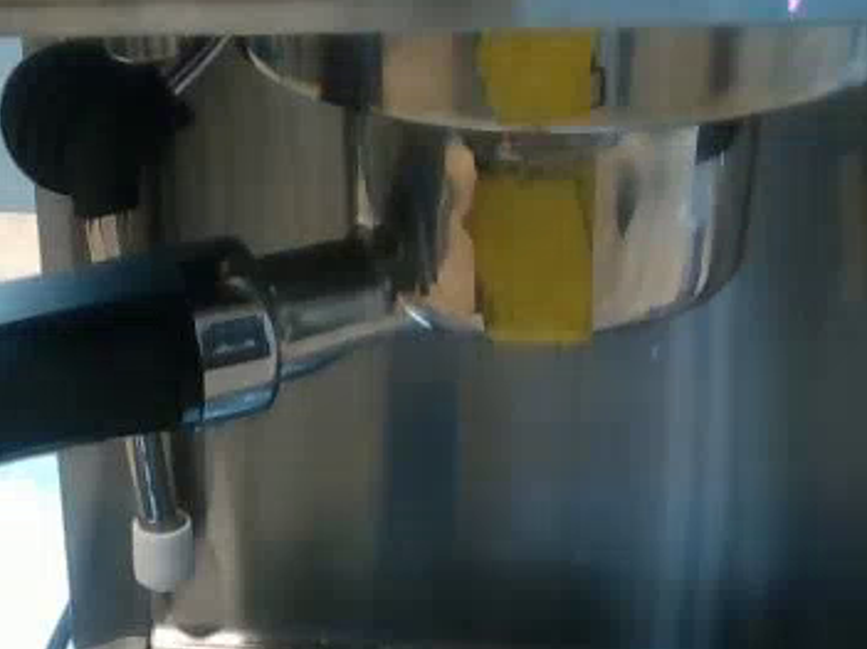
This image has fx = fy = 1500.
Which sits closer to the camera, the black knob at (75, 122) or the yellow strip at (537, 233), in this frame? yellow strip
